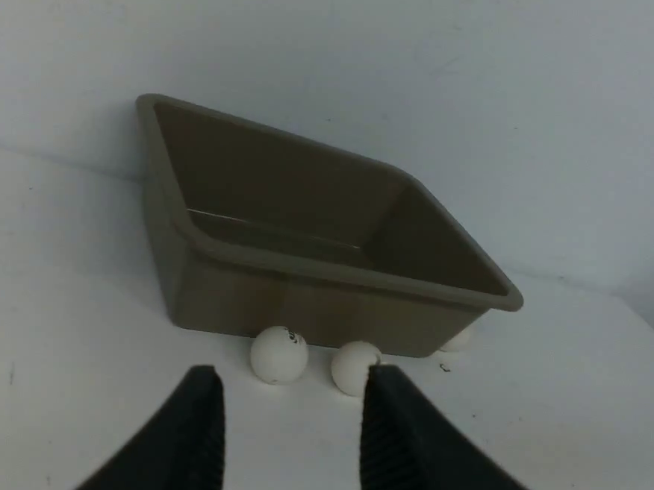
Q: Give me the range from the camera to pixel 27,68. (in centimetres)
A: 52.2 centimetres or so.
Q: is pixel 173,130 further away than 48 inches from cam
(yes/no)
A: no
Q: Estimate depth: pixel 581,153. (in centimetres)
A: Roughly 78.6 centimetres.
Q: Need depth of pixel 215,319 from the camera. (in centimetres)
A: I'd estimate 46.8 centimetres.
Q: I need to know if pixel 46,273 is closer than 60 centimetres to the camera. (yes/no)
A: yes
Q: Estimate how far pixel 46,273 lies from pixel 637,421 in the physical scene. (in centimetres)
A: They're about 57.9 centimetres apart.
